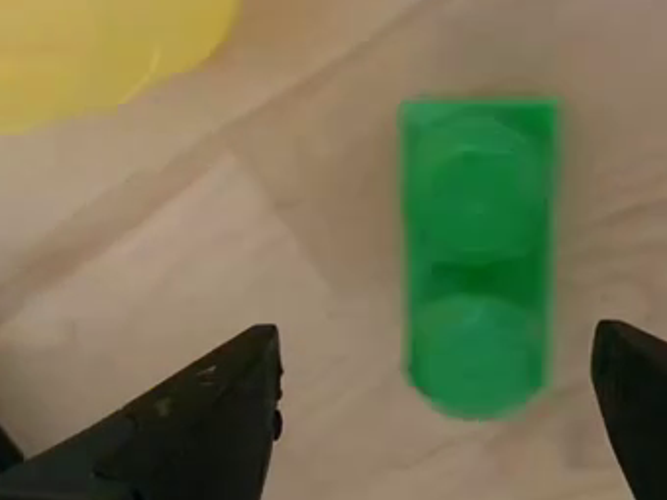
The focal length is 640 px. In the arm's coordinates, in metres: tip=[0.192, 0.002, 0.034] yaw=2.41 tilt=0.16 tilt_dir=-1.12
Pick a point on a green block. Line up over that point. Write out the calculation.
Green block: pixel (477, 257)
Spot straight below the gripper: (435, 334)
Offset right in the picture ≈ 0.007 m
Offset up in the picture ≈ 0.014 m
Picture right, in the arm's axes = (cos(yaw), sin(yaw)) = (cos(2.41), sin(2.41)) = (-0.744, 0.668)
Picture up, in the arm's axes = (-sin(yaw), cos(yaw)) = (-0.668, -0.744)
Move = offset right * picture right + offset up * picture up = 0.007 * (-0.744, 0.668) + 0.014 * (-0.668, -0.744) = (-0.015, -0.006) m
New position = tip + move = (0.192, 0.002) + (-0.015, -0.006) = (0.177, -0.004) m
Distance to move = sqrt((-0.015)^2 + (-0.006)^2) = 0.016 m
Lined up already (within 0.02 m)? 0.016 < 0.02, so yes
